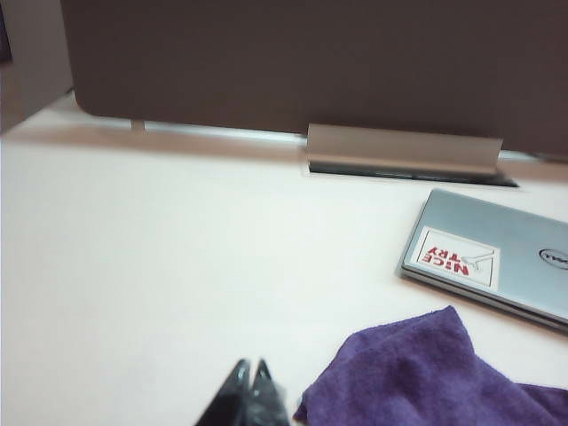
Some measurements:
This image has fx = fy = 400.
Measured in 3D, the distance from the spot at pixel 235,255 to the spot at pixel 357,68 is 16.8 inches.
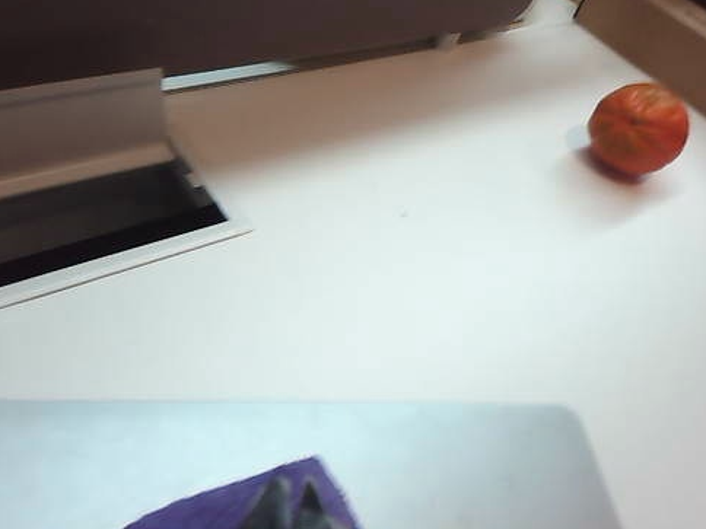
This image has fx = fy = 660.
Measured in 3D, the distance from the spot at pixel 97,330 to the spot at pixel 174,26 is 8.7 inches.
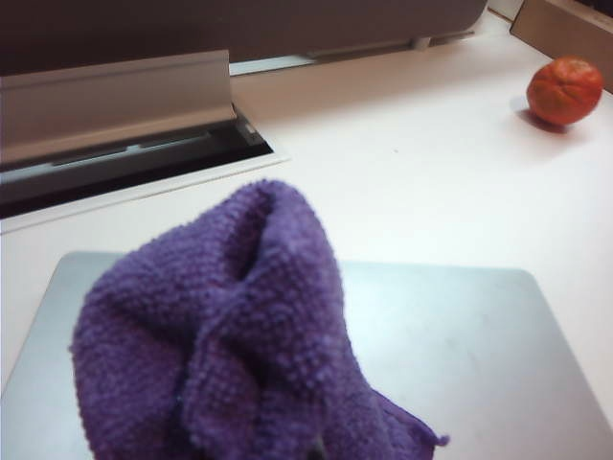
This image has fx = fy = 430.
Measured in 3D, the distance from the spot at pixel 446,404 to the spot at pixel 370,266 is 3.9 inches.
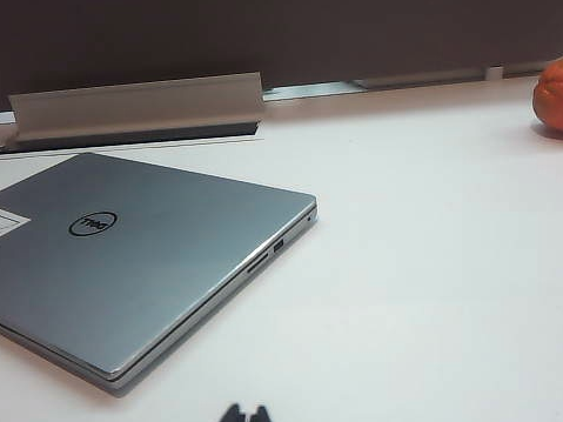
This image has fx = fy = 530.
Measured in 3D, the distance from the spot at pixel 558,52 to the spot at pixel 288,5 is 14.2 inches.
